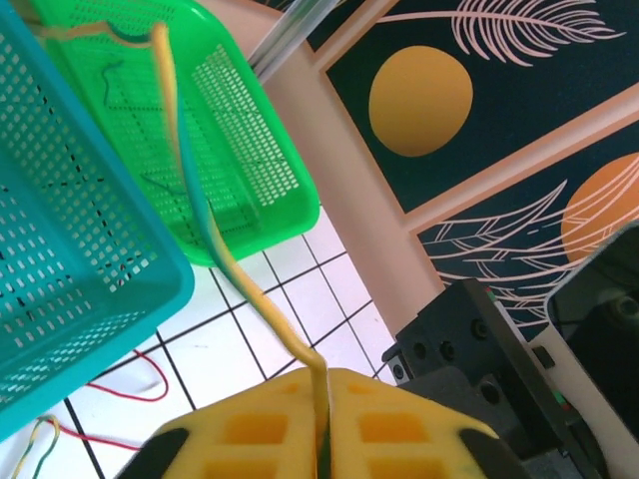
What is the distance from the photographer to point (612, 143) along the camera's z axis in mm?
527

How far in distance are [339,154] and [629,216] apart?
1.529 feet

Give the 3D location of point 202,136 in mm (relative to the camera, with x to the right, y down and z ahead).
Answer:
(-173, -158, 590)

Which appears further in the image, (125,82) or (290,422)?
(125,82)

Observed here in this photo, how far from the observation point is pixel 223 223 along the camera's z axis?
54.5 centimetres

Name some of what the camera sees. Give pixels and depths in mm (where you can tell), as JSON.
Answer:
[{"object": "yellow-green cable", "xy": [215, 249]}, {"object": "green basket", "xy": [250, 150], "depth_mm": 592}]

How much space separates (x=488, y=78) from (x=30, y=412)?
0.663m

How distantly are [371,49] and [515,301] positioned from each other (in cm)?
49.3

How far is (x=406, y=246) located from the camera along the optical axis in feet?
2.395

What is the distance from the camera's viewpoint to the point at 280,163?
0.577 metres

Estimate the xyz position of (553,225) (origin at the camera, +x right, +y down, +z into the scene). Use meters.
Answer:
(0.355, -0.025, 0.589)

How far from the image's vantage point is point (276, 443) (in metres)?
0.064

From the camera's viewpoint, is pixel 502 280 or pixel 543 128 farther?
pixel 502 280

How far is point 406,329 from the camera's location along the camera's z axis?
0.498ft

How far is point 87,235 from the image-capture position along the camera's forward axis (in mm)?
380

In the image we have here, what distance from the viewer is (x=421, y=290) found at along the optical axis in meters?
0.730

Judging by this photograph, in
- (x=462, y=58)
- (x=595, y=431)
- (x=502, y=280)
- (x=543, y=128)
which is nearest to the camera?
(x=595, y=431)

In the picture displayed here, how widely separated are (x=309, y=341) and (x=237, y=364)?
12.9 centimetres
